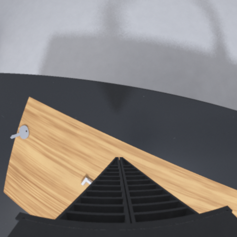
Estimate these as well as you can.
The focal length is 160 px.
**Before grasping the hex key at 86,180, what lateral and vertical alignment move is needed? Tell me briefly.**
Correction is 4.8 cm to the left and 6.6 cm down.

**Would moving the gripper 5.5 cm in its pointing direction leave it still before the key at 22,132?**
yes

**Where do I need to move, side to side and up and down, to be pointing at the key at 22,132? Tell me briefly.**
That's 18.0 cm to the left and 0.3 cm up.

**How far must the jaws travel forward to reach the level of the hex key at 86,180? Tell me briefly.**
7.4 cm from the fingertips.

